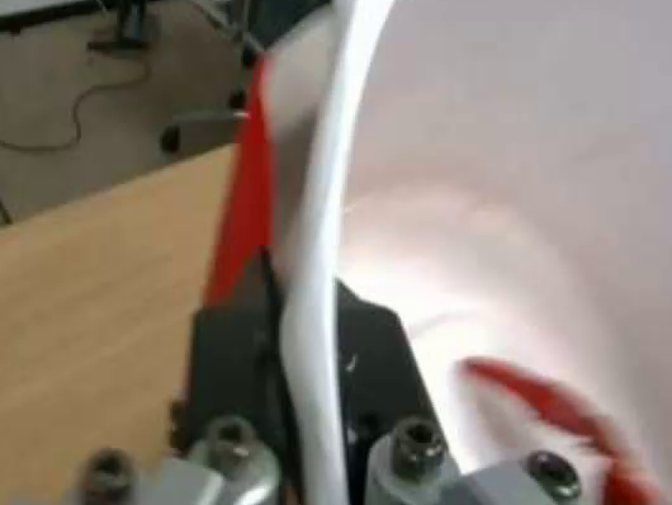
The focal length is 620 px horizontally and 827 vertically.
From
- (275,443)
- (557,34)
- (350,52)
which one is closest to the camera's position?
(275,443)

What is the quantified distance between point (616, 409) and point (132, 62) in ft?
8.795

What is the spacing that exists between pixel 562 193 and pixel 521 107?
0.031 metres

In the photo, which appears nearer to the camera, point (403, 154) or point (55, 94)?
point (403, 154)

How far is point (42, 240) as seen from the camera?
1.847 ft

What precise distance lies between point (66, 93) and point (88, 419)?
2184 millimetres

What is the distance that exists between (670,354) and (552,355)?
0.141 ft

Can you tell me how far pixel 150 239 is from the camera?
59.7 centimetres

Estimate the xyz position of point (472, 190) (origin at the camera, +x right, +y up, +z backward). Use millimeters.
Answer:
(47, 16, -231)

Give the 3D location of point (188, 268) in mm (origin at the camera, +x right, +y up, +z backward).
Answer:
(-143, -11, -581)

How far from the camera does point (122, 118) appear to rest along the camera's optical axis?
2330 millimetres

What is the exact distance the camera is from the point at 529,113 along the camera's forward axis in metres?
0.225

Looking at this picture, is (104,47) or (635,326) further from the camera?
(104,47)

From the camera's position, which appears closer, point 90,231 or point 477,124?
point 477,124

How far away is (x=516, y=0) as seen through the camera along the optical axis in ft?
0.662

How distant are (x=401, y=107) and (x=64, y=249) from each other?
0.456m

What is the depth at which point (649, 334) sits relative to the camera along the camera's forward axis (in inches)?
9.46

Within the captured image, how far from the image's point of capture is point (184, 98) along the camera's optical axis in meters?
2.514

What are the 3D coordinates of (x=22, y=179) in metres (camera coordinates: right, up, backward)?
(-1.060, 0.190, -1.956)

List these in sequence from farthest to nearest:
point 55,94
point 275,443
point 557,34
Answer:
point 55,94 → point 557,34 → point 275,443

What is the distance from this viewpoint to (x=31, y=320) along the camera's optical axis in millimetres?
495

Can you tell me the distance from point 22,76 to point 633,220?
2.588 meters

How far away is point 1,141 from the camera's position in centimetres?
206.2
